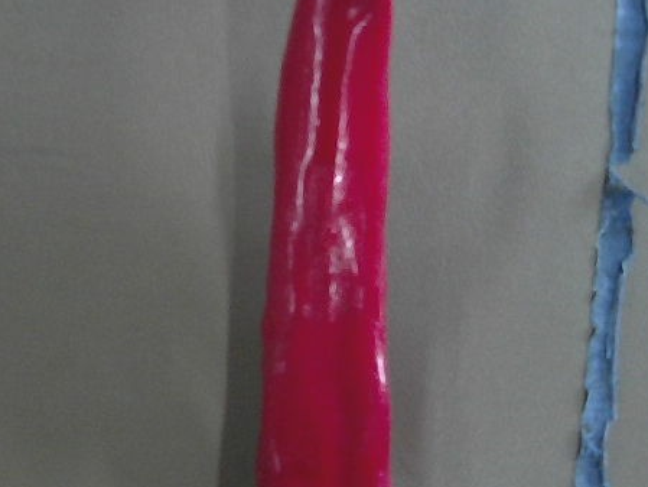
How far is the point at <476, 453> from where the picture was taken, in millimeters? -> Around 165 millimeters
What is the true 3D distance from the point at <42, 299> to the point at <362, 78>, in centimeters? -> Around 9.1 centimeters
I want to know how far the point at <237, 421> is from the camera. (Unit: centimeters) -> Around 16.1 centimeters
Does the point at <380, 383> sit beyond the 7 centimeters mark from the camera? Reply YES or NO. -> YES
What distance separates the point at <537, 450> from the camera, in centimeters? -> Around 16.6 centimeters
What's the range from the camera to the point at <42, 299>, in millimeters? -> Around 157 millimeters
